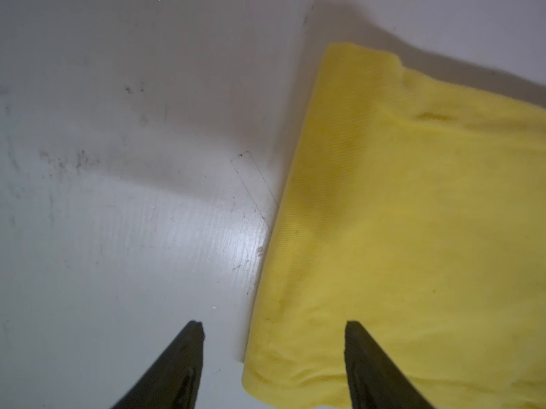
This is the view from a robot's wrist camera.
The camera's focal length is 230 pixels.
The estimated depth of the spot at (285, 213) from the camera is 135 millimetres.
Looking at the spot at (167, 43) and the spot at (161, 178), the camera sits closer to the spot at (167, 43).
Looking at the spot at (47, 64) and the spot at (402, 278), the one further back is the spot at (402, 278).
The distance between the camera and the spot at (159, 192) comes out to 131 millimetres.
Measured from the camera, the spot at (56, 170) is 122 millimetres away.
